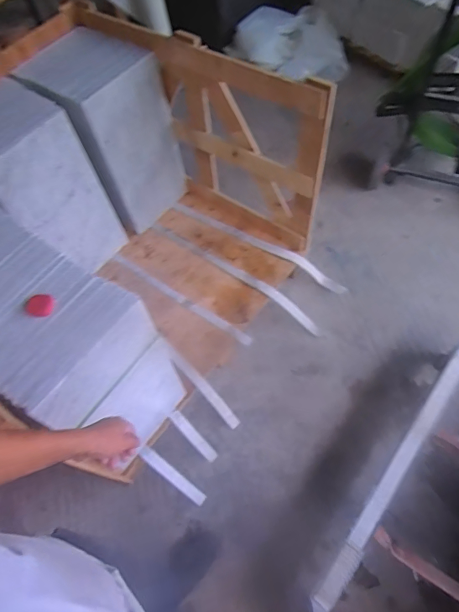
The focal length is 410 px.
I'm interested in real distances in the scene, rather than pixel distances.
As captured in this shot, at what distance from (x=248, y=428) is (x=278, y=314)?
1.461 ft

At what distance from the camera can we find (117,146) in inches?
57.69

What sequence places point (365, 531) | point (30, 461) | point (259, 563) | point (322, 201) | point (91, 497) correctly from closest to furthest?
point (30, 461) < point (365, 531) < point (259, 563) < point (91, 497) < point (322, 201)

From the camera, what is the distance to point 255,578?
125.1 centimetres

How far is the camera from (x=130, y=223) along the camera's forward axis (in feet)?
5.869

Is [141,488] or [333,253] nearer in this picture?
[141,488]

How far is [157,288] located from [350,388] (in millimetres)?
829

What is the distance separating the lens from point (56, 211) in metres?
1.439

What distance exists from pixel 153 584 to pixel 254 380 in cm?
71.1

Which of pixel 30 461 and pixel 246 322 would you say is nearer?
pixel 30 461

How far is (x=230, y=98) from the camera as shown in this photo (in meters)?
1.317

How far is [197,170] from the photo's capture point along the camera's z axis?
1.718 m

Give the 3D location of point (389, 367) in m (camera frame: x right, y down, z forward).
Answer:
(0.576, 0.223, 1.519)

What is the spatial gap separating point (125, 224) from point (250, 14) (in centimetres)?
144.9

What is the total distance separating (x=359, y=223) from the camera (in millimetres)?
1797

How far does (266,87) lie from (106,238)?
2.697 feet

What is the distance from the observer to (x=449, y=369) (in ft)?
4.169

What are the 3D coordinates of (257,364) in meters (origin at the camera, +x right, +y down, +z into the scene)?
(0.105, 0.218, 1.542)

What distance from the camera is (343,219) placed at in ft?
5.942

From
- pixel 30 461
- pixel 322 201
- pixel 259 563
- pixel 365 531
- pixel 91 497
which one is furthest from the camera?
pixel 322 201

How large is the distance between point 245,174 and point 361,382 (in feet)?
2.879

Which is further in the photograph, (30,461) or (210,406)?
(210,406)

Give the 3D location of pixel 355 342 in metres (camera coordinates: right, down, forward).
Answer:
(0.482, 0.138, 1.599)
